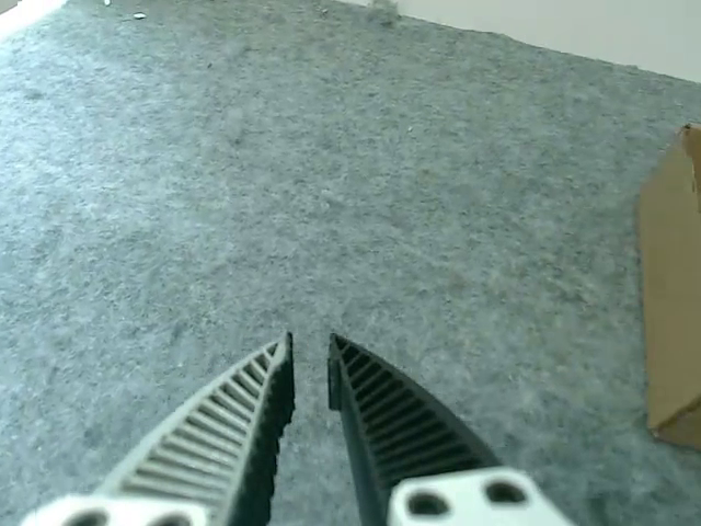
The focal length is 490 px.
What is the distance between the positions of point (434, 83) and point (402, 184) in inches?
4.67

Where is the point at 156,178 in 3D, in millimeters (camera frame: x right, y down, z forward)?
(-122, -56, 313)

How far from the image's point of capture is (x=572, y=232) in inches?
12.13

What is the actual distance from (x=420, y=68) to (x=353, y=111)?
8.2 centimetres

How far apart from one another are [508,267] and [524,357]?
5.8cm

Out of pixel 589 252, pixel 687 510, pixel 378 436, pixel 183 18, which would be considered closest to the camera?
pixel 378 436

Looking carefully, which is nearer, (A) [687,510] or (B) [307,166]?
(A) [687,510]

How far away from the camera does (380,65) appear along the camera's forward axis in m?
0.411

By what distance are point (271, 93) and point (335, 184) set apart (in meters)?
0.104

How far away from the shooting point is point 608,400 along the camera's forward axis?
0.790 feet

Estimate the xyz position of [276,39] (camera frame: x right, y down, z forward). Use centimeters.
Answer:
(-6.1, -19.2, 42.0)

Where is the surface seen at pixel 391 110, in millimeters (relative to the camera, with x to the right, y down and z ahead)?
(32, -119, 375)

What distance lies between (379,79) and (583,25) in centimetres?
20.7

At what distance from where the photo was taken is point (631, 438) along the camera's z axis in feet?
0.752

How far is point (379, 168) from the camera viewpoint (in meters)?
0.334

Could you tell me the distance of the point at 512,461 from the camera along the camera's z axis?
0.220 metres

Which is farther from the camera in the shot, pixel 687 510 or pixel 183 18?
pixel 183 18

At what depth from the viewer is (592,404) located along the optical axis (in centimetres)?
23.9

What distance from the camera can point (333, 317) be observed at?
10.33 inches

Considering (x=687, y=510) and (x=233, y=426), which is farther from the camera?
(x=687, y=510)

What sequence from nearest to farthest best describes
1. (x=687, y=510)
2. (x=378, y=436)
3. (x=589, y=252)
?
(x=378, y=436), (x=687, y=510), (x=589, y=252)

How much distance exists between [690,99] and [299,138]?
0.316 meters

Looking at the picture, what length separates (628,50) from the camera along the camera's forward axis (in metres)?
0.451
